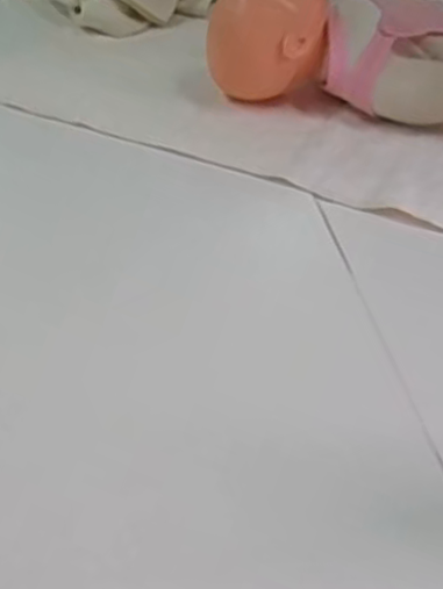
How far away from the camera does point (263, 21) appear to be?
0.759 metres

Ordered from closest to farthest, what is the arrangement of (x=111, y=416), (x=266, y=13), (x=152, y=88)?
1. (x=111, y=416)
2. (x=266, y=13)
3. (x=152, y=88)

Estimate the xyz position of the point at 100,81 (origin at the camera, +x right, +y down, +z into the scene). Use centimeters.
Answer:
(-14.0, -24.0, 84.8)

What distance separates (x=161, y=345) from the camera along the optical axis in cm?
54.9

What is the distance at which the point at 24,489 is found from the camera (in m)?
0.490

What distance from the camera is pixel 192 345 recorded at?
0.549 meters

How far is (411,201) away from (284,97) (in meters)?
0.230

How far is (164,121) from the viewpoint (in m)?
0.782

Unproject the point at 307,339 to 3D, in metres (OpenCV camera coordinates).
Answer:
(0.061, 0.034, 0.538)

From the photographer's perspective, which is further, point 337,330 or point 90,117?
point 90,117

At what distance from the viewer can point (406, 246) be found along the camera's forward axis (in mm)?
623

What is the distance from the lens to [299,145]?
2.453 ft

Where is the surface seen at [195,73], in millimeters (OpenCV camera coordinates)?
(-33, -254, 880)

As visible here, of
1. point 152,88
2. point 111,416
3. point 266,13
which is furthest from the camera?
point 152,88

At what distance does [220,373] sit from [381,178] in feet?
0.890

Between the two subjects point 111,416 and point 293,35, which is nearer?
point 111,416

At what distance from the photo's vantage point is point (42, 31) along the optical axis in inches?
37.79

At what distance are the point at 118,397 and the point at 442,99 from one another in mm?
462

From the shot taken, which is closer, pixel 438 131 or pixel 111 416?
pixel 111 416

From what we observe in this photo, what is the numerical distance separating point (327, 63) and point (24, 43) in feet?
1.250

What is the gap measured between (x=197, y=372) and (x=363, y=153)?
1.018 feet

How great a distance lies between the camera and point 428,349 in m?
0.561
